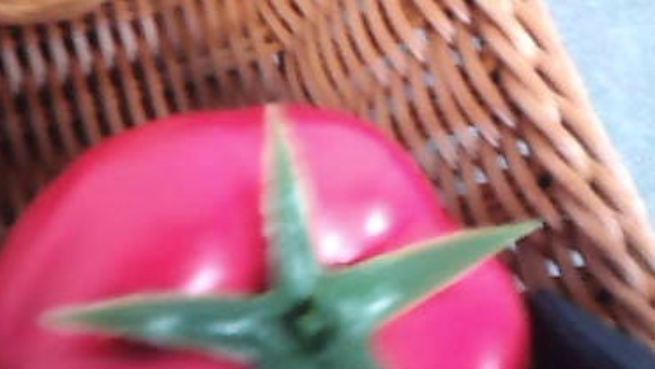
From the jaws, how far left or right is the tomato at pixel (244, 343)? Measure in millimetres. left 2
